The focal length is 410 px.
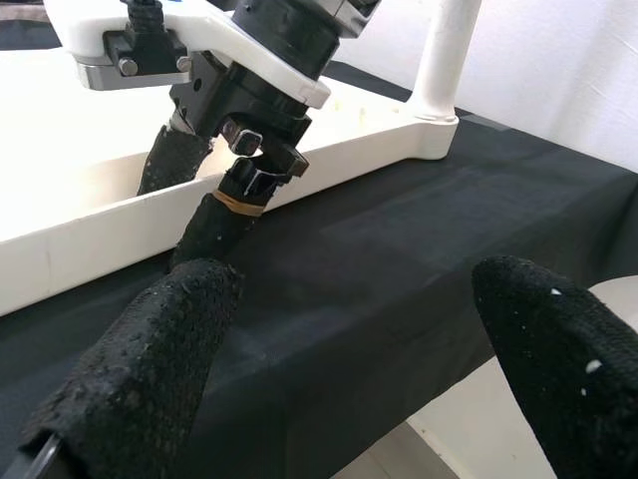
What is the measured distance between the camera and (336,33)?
0.163m

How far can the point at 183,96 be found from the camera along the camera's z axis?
0.180 m

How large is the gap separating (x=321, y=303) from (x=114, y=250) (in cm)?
10.0

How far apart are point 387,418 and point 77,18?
0.220m

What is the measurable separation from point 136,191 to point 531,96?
43.5 cm

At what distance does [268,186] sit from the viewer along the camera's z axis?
0.180 m

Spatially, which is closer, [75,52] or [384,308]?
[75,52]

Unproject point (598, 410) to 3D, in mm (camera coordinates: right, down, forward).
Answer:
(43, 26, 62)

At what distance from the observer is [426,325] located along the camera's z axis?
0.216 m

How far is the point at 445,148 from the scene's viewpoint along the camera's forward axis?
0.363 m

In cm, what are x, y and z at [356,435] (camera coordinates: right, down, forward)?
(2.0, 9.9, 20.5)

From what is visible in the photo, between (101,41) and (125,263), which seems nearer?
(101,41)

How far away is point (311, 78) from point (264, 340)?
112 millimetres

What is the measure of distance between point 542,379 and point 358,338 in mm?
118

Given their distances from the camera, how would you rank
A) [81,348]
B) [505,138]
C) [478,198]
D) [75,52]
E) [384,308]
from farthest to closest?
[505,138], [478,198], [384,308], [81,348], [75,52]

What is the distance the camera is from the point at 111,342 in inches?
2.42

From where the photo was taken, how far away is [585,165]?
398 millimetres

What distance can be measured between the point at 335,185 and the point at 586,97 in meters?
0.313

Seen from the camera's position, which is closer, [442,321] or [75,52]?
[75,52]

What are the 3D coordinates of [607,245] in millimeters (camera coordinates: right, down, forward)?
(283, 5, 391)

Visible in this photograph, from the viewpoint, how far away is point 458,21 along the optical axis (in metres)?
0.322

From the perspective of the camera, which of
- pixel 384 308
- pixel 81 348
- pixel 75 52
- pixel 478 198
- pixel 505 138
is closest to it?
pixel 75 52

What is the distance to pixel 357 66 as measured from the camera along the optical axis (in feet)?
2.136
